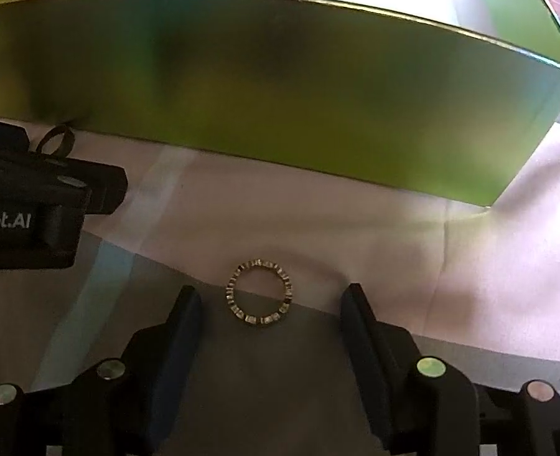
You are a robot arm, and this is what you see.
camera to the spot at pixel <240, 240> distance pls
Answer in centimeters. Depth: 13.3 cm.
Do you think the spot at pixel <443, 288> or the spot at pixel <155, 17> is closer to the camera? The spot at pixel <155, 17> is nearer the lens.
Find the distance between the spot at pixel <277, 299> and the camera. Answer in centimeters. Estimated at 12.3 cm.
